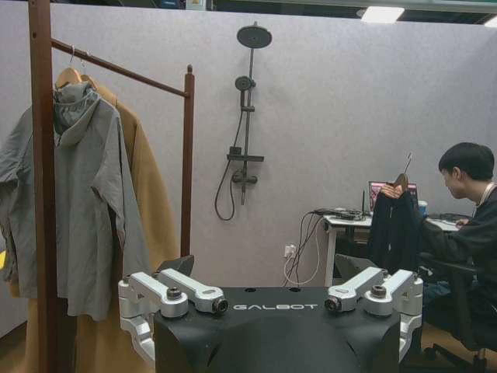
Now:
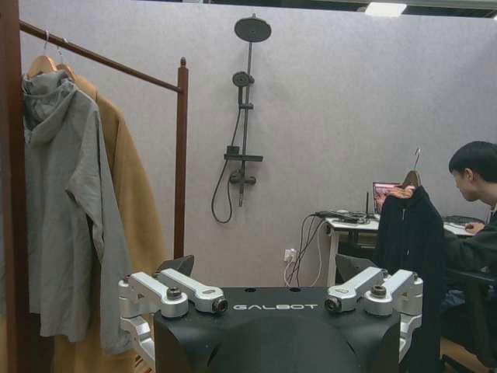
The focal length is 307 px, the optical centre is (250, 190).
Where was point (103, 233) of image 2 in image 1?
[125, 224]
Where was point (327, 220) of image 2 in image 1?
[325, 217]
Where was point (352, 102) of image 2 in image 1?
[350, 105]
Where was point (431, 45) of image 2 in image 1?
[424, 50]
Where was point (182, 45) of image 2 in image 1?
[187, 51]
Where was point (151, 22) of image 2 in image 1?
[157, 29]
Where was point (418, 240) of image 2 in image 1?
[405, 233]
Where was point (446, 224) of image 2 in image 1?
[438, 221]
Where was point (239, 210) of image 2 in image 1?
[241, 208]
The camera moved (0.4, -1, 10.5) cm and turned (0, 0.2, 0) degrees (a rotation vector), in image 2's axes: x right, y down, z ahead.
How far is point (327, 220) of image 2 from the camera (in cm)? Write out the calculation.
Same point in image 1: (325, 217)
Lens distortion: small
Without the rotation = (325, 217) rotated by (0, -0.2, 0) degrees = (324, 217)
Disparity in x = 324 - 327 = -3 px, too small to triangulate
Depth ~ 194.2 cm
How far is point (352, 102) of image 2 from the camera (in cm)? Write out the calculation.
Same point in image 1: (350, 105)
Lens distortion: small
Without the rotation = (350, 105) rotated by (0, -0.2, 0) degrees = (349, 105)
Disparity in x = 349 - 352 = -3 px, too small to triangulate
Depth ~ 219.6 cm
